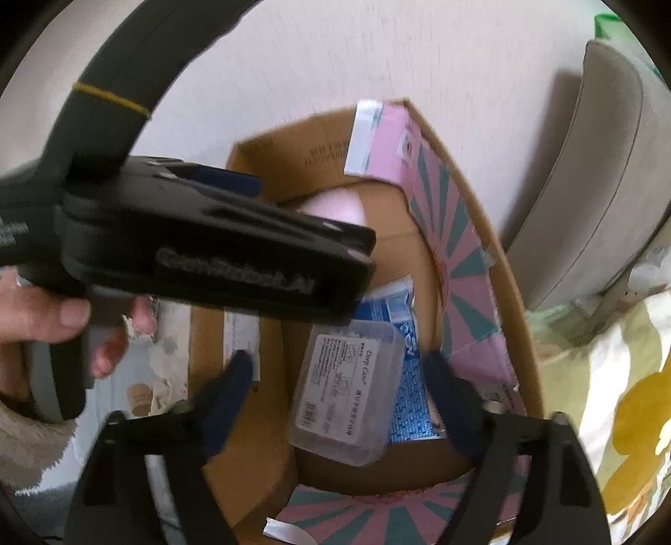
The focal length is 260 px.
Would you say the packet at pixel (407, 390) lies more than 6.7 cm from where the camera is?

Yes.

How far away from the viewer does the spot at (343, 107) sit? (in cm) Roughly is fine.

Depth: 19 cm.

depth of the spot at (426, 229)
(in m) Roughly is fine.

The depth is 0.21 m.

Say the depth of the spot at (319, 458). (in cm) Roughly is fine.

That's 16 cm.

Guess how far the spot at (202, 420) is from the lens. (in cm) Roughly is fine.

It's 6 cm away.

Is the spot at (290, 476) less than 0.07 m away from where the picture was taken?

No.

